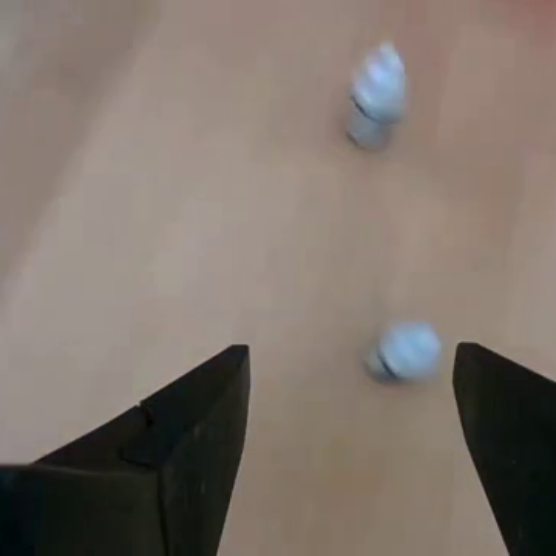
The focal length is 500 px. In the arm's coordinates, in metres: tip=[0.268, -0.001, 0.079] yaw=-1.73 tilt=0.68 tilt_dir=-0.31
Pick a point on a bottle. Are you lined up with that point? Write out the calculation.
Bottle: pixel (379, 79)
Going straight down, the gripper lands at: (310, 405)
Offset right in the image ~ 0.022 m
Offset up in the image ~ 0.120 m
Image right, in the arm's axes = (cos(yaw), sin(yaw)) = (cos(-1.73), sin(-1.73)) = (-0.159, -0.987)
Image up, in the arm's axes = (-sin(yaw), cos(yaw)) = (0.987, -0.159)
Move = offset right * image right + offset up * image up = 0.022 * (-0.159, -0.987) + 0.120 * (0.987, -0.159) = (0.115, -0.041) m
Target = tip + move = (0.268, -0.001) + (0.115, -0.041) = (0.383, -0.042) m
Distance to move = sqrt(0.115**2 + (-0.041)**2) = 0.122 m
Lined up (within 0.02 m)? 0.122 >= 0.02, so no
